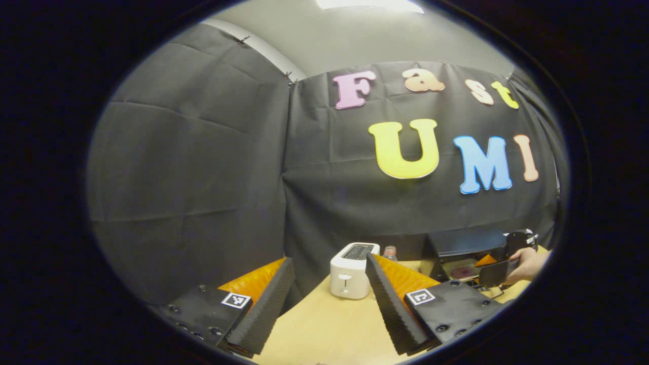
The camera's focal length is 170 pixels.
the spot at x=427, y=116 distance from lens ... 0.666m
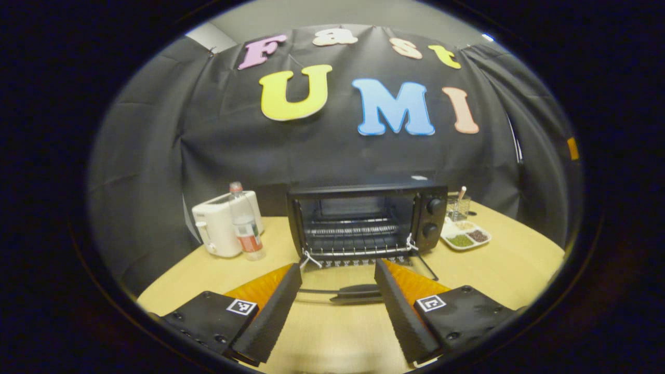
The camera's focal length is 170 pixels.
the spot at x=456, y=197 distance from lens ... 0.492m
